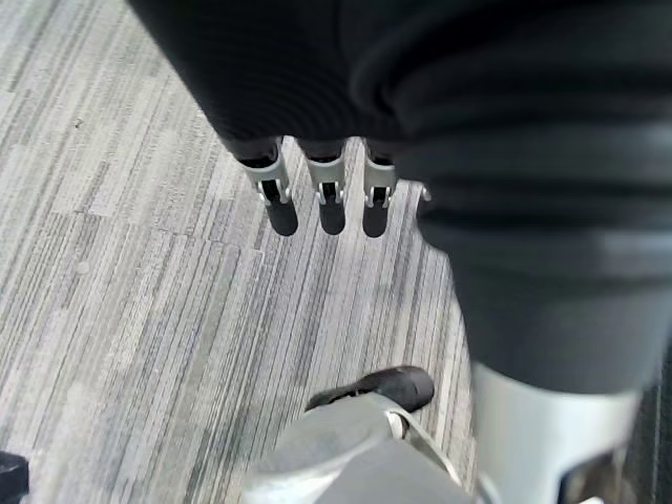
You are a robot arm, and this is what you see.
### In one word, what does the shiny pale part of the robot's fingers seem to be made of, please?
Metal

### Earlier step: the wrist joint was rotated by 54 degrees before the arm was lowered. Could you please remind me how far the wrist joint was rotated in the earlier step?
The wrist joint was rotated by 54 degrees.

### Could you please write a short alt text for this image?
A robot's dark hand with jointed fingers hangs over a streaked floor.

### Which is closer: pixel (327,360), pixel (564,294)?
Pixel (564,294), I think.

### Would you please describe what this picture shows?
The picture looks down past a black-covered robot arm and its jointed fingers at a grey striped floor, with a dark shoe-like shape and pale grey parts near the bottom.

